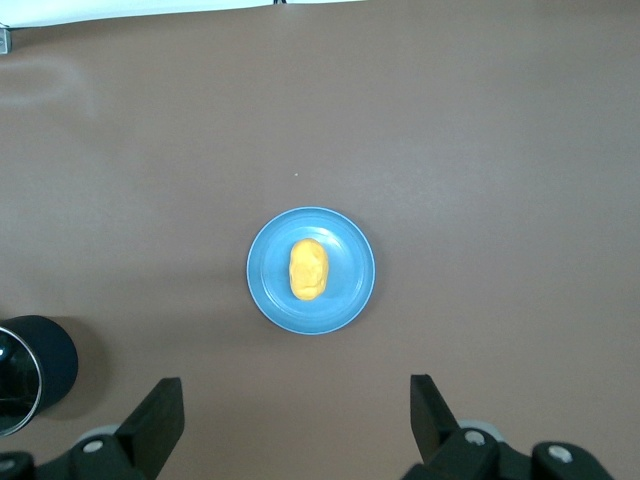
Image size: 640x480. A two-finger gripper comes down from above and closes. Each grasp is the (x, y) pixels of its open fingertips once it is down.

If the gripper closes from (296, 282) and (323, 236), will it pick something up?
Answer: No

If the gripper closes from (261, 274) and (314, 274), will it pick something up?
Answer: No

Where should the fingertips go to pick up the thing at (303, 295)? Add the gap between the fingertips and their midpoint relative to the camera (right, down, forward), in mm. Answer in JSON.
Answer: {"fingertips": [[284, 268], [334, 269]], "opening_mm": 75, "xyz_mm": [-20, 42, 587]}

